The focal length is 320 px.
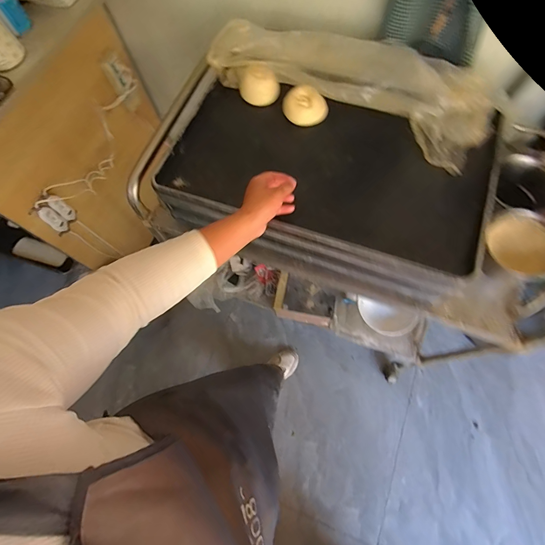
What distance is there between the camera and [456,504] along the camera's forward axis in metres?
1.101

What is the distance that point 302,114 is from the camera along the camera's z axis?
2.117 feet

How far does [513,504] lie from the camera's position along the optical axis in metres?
1.107

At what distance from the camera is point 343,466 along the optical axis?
3.753 ft

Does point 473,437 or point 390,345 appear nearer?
point 390,345

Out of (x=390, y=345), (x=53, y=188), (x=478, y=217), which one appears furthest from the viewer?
(x=390, y=345)

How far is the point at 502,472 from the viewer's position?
1146mm

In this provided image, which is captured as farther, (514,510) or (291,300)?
(514,510)

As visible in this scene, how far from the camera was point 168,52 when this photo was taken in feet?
3.474

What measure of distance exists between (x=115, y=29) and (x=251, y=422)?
102.6 centimetres

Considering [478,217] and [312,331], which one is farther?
[312,331]

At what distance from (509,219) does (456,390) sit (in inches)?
34.54

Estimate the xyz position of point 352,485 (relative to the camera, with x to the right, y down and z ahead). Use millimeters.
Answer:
(282, 746, 1123)

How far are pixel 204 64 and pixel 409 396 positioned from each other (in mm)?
1249

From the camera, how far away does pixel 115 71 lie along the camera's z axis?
2.975 feet

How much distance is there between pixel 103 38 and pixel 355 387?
1357 millimetres

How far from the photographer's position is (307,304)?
0.939 metres

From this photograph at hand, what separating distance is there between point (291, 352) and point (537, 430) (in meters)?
0.980

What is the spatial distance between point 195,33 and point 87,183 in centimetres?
60.1

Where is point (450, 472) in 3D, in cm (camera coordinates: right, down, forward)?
(63.3, 70.9, 113.7)

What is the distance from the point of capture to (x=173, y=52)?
1065 millimetres

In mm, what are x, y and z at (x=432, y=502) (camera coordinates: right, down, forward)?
(544, 782, 1089)

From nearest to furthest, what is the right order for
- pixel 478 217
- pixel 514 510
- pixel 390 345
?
1. pixel 478 217
2. pixel 390 345
3. pixel 514 510
